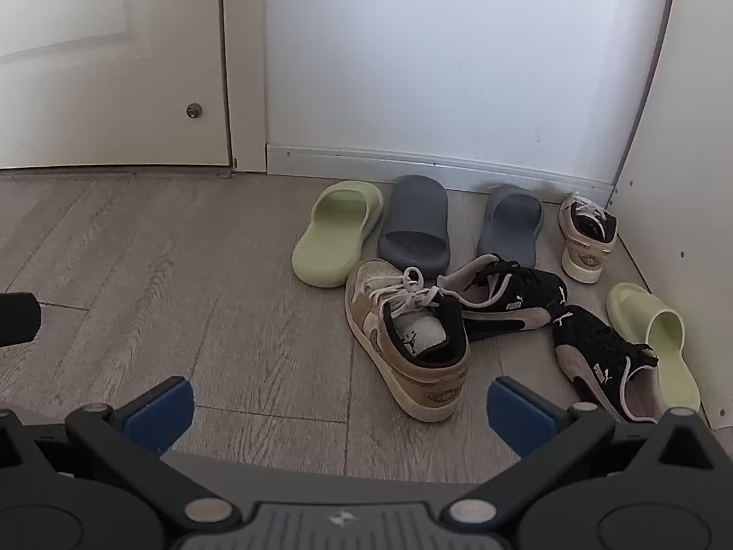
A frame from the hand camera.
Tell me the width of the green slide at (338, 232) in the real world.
approximately 97 mm

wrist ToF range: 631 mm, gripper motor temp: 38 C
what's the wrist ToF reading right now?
631 mm

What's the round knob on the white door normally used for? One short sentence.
It's for pulling or pushing the door open and closed.

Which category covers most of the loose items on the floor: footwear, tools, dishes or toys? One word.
Footwear

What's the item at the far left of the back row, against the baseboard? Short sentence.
It's a light green slip-on slide.

